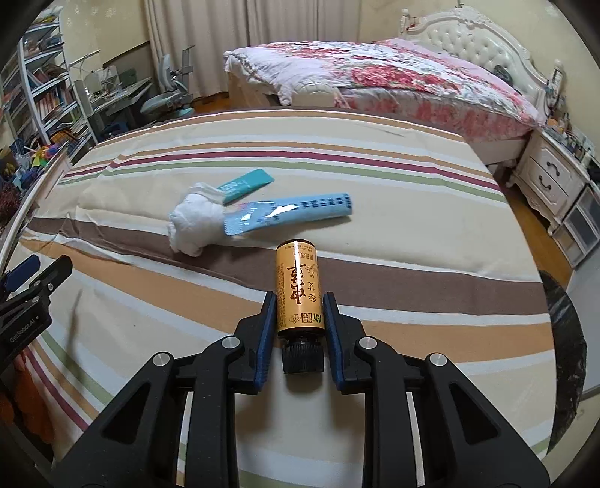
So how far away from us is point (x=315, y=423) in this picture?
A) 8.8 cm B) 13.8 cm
A
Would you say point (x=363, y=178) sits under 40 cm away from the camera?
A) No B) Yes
B
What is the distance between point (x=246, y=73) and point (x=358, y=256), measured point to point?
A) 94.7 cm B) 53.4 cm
A
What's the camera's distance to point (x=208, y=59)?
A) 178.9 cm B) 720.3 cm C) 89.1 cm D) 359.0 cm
A
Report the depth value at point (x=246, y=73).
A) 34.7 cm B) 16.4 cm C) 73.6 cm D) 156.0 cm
C
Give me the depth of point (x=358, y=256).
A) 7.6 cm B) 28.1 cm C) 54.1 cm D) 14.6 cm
D
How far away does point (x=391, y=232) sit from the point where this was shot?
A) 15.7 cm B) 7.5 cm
A
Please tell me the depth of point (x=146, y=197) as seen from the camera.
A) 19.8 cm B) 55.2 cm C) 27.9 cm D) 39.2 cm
A
